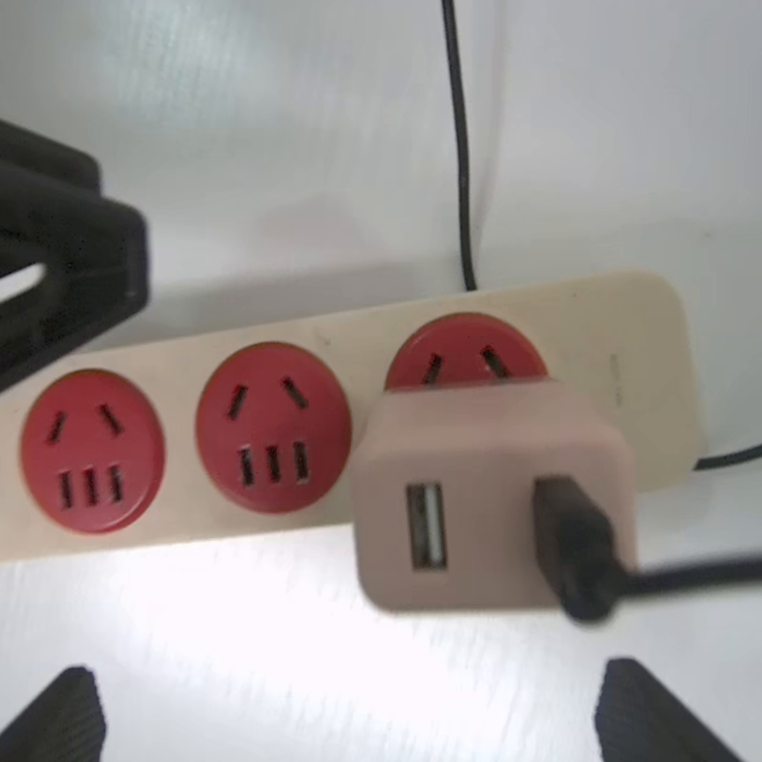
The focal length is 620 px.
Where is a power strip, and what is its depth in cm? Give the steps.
Location: (603, 328)
Edge pixels: (201, 335), (224, 535)
Size in the image = sqrt((224 - 201)^2 + (535 - 335)^2) = 201 px
Actual size ≈ 4.3 cm
Depth = focal length * actual size / size in the image = 620 * 4.3 / 201 = 13.3 cm
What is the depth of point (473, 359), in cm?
13.5
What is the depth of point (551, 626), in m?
0.168
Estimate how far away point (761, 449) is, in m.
0.163
